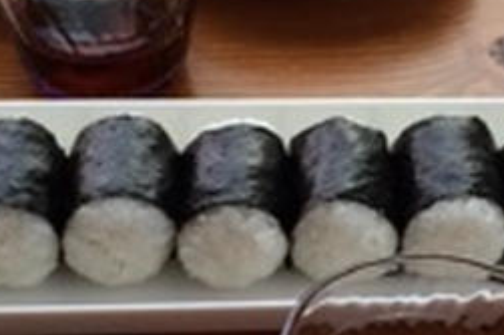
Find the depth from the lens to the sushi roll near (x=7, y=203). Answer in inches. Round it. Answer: 29 in
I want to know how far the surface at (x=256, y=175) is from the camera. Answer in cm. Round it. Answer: 75 cm
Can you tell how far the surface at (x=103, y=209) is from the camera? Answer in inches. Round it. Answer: 29 in
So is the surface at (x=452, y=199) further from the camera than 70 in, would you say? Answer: No
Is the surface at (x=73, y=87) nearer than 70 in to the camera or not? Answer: Yes
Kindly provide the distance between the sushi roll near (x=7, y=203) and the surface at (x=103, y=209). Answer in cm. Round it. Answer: 3 cm
